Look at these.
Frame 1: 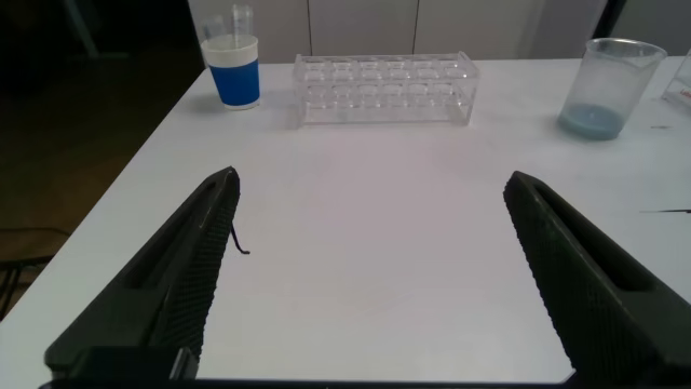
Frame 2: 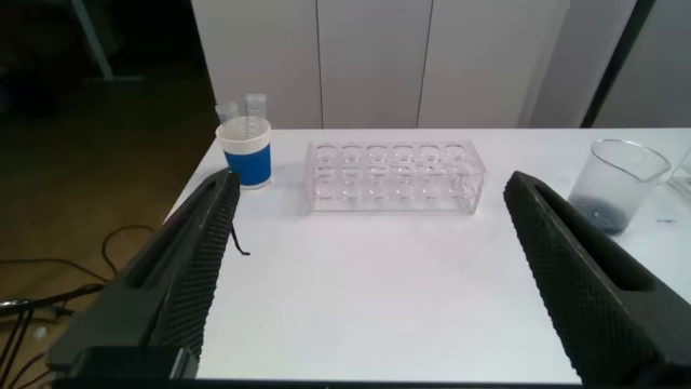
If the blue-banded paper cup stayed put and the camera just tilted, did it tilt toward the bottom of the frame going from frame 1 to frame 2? no
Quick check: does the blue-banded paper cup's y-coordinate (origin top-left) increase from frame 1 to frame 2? yes
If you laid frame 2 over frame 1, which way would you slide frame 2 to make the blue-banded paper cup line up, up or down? up
